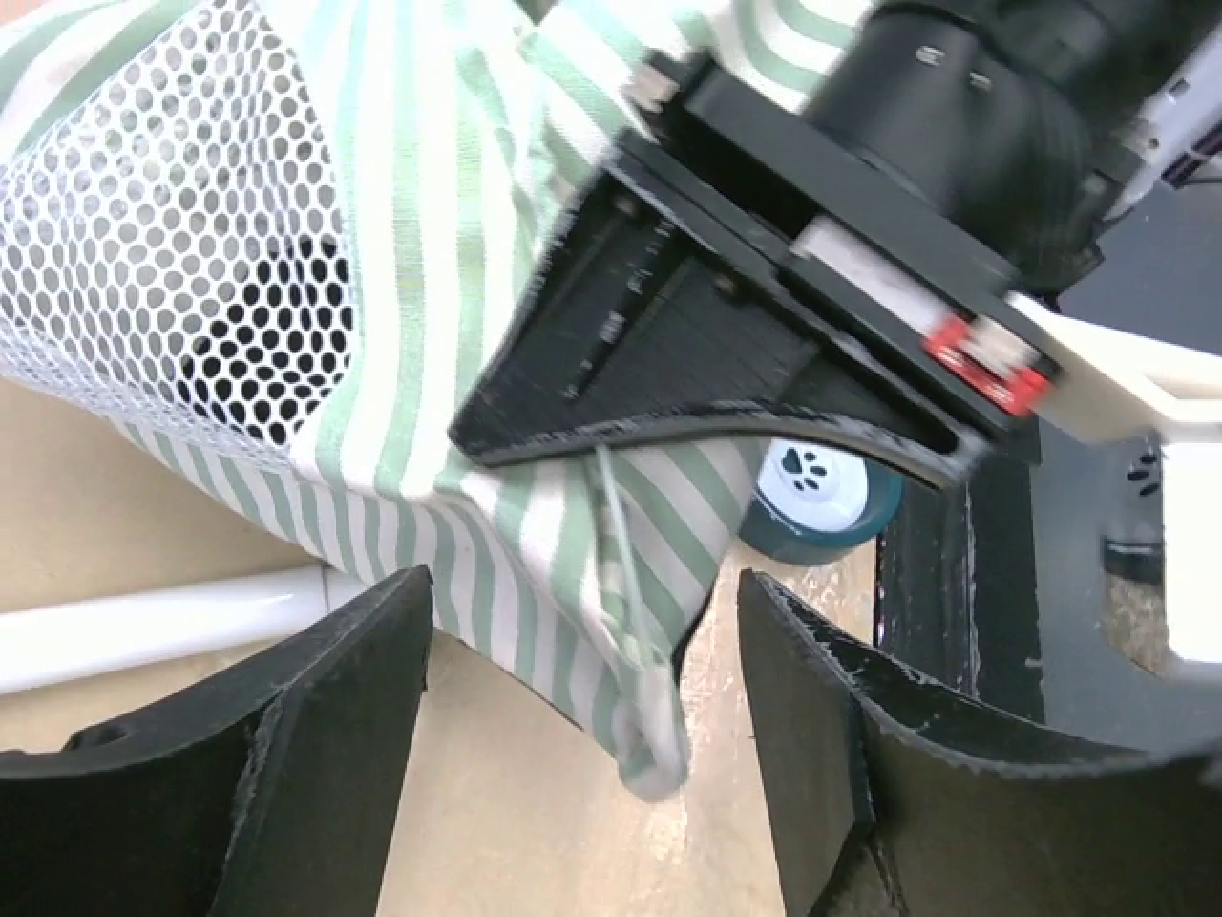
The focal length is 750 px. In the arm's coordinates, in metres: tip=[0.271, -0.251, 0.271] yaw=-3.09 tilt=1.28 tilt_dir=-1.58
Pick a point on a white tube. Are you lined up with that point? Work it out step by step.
White tube: pixel (52, 644)
Going straight down, the gripper lands at: (536, 657)
Error right in the image ≈ -0.193 m
Error up in the image ≈ 0.023 m
Image right, in the arm's axes = (cos(yaw), sin(yaw)) = (cos(-3.09), sin(-3.09)) = (-0.999, -0.052)
Image up, in the arm's axes = (-sin(yaw), cos(yaw)) = (0.052, -0.999)
Move = error right × image right + error up × image up = -0.193 × (-0.999, -0.052) + 0.023 × (0.052, -0.999) = (0.194, -0.013) m
New position = tip + move = (0.271, -0.251) + (0.194, -0.013) = (0.465, -0.264) m
Length of the move = √(0.194² + (-0.013)²) = 0.194 m
Lined up (within 0.02 m)? 0.194 ≥ 0.02, so no
